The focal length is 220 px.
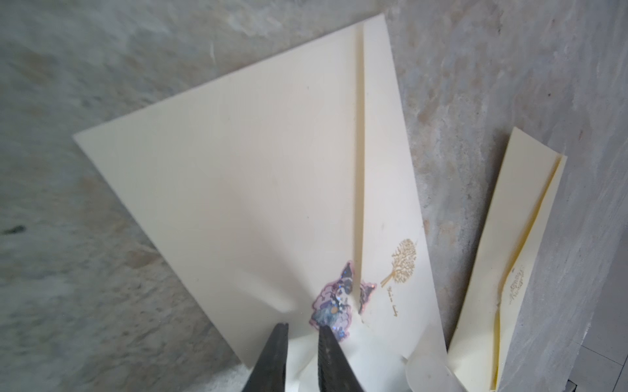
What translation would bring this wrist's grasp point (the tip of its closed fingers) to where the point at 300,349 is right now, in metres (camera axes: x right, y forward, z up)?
(-0.001, 0.008, -0.010)

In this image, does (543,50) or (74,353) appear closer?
(74,353)

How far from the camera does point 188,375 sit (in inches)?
3.26

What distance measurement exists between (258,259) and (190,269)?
0.02 meters

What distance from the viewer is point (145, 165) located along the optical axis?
0.06m

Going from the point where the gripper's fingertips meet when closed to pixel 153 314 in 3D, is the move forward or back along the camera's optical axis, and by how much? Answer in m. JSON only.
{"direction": "back", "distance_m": 0.021}

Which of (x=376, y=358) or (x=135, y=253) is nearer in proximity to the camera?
(x=135, y=253)

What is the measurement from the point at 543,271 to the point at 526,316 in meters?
0.05

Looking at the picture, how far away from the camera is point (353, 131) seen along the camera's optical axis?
0.09 meters

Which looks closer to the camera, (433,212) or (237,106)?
(237,106)

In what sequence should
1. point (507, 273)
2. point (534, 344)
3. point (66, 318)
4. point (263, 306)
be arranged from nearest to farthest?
point (66, 318) < point (263, 306) < point (507, 273) < point (534, 344)

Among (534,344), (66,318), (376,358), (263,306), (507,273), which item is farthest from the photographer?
(534,344)

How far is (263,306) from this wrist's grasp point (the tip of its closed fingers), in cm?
2.1

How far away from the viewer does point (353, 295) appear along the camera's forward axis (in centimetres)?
11.1

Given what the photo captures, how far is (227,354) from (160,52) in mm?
100

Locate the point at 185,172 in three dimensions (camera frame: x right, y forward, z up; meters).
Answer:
(-0.037, 0.069, 0.011)

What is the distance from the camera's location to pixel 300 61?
79 millimetres

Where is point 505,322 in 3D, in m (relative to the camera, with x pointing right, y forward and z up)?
(0.180, 0.195, -0.095)

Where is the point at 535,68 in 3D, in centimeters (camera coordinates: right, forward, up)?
(15.6, 14.8, 8.8)

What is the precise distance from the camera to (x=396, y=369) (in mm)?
141

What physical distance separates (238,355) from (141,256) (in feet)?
0.17

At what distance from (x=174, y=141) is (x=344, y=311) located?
10.0 cm

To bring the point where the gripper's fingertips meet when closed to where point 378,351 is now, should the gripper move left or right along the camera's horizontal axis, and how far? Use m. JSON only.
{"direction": "right", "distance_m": 0.045}

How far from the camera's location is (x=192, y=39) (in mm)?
64

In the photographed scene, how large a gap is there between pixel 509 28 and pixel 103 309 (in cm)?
22.7

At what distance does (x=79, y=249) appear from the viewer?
0.06 m

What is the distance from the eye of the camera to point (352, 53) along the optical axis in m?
0.09
